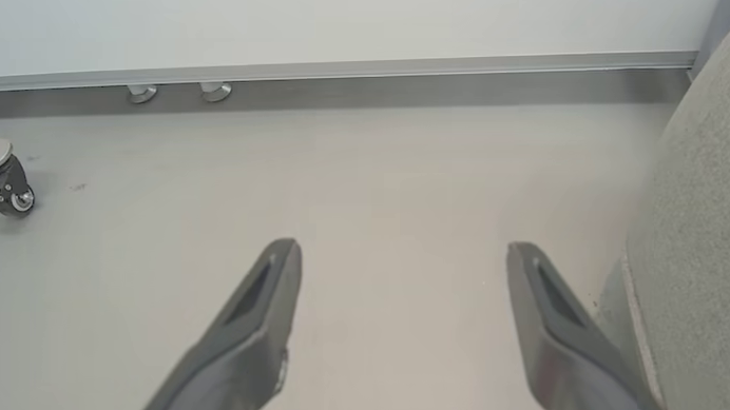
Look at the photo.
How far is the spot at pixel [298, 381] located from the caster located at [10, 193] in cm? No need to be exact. 37 centimetres
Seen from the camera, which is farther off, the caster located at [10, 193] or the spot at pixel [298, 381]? the caster located at [10, 193]
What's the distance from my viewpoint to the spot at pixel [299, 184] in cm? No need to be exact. 54 centimetres
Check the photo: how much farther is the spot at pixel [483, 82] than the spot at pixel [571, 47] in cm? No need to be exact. 10 centimetres
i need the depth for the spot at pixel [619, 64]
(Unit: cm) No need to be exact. 50 centimetres
